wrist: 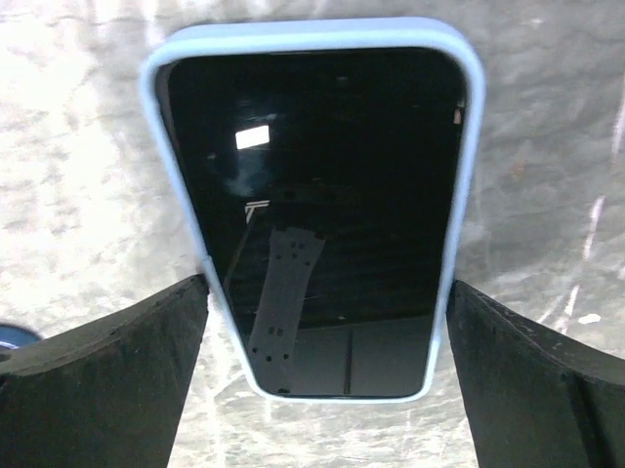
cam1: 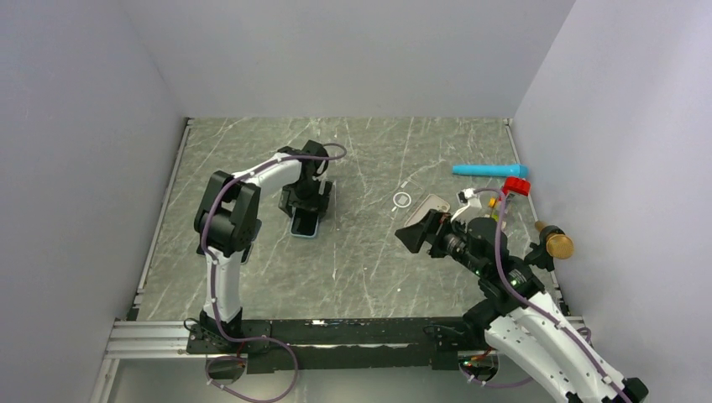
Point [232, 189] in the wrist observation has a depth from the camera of 12.1 centimetres.
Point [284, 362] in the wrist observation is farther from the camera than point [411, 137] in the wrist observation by 6.7 centimetres.
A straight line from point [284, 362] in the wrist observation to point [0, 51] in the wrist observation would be 13.2 centimetres long.
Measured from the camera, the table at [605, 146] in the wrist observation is 10.6 centimetres away.
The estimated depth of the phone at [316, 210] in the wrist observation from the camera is 12.2 centimetres.
